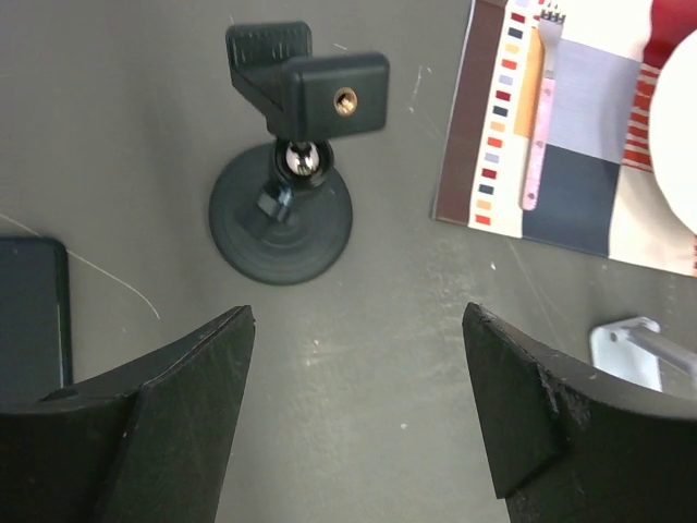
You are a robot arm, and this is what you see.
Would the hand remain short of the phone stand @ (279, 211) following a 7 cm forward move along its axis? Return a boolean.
false
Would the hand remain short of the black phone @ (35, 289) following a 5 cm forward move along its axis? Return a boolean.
true
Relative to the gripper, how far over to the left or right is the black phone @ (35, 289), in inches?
9.2 in to the left
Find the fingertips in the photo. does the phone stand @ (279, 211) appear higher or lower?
higher
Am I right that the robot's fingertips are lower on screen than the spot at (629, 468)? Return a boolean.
false
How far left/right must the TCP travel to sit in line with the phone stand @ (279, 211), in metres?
0.033 m to the left
